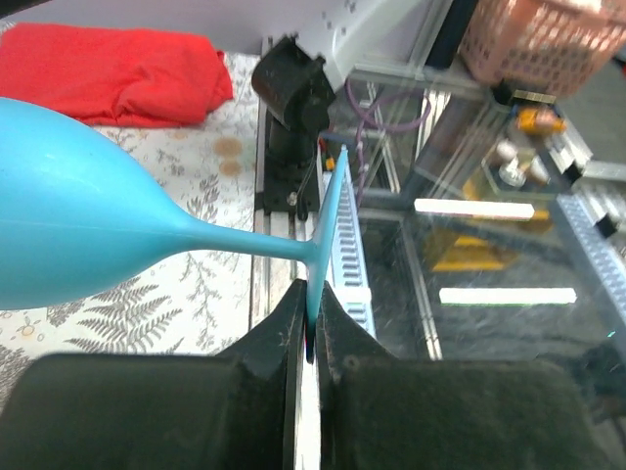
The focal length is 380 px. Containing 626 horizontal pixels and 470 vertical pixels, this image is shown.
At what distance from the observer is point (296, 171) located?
49.6 cm

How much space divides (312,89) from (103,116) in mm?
290

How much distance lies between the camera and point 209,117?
54.8 cm

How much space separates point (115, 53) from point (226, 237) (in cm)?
55.5

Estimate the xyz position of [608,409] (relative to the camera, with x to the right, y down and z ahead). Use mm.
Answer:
(313, 181, 401)

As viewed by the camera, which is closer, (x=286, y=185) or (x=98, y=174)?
(x=98, y=174)

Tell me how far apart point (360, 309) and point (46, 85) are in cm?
49.2

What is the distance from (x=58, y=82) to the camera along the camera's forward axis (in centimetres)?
49.6

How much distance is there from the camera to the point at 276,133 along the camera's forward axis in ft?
1.531

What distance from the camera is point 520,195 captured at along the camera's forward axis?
577mm

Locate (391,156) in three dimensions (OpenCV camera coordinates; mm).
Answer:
(115, -127, 573)

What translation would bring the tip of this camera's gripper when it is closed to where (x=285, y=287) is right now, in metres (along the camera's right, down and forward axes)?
(-0.029, 0.032, 0.264)

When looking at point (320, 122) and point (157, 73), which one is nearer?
point (320, 122)

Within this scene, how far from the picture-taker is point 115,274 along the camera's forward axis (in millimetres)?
132

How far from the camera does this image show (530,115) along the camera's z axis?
2.173ft

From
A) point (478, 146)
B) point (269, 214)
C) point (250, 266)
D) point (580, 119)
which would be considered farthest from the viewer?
point (580, 119)

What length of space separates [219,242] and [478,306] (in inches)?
15.38

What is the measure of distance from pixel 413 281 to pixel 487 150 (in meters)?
0.318

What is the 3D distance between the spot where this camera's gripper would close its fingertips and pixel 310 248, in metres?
0.022

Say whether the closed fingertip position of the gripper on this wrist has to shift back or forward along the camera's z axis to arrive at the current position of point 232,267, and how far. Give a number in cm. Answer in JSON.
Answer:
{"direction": "forward", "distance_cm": 26.5}

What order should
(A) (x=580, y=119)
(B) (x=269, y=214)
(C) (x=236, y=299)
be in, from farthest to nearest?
(A) (x=580, y=119)
(B) (x=269, y=214)
(C) (x=236, y=299)

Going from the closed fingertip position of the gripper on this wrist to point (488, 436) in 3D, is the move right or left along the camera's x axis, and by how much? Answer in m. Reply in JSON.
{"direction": "right", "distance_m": 0.018}

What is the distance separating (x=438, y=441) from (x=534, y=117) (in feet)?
2.521

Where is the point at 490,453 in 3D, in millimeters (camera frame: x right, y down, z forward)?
(14, 17, 29)

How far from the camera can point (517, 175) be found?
0.600 m

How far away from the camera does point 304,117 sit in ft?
1.356

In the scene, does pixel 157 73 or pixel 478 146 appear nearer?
pixel 157 73
